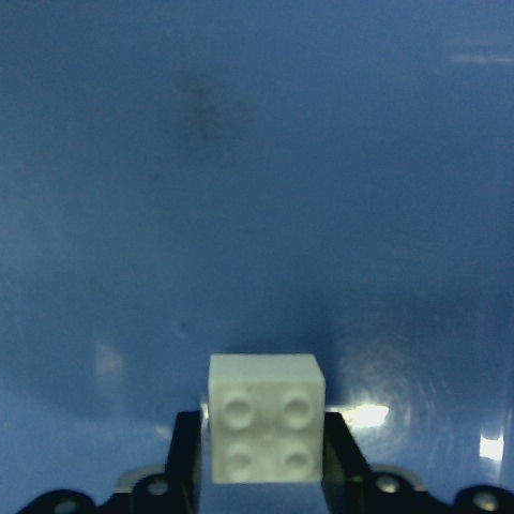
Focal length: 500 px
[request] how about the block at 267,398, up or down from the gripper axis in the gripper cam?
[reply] up
